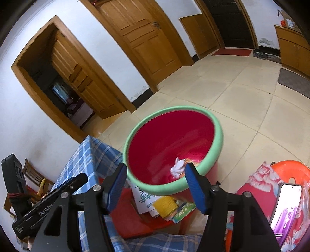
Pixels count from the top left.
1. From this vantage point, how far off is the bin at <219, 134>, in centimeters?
19.2 cm
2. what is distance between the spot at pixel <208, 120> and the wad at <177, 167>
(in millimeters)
230 mm
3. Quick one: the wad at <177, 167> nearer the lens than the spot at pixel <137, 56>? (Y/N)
Y
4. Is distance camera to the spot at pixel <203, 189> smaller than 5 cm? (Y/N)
N
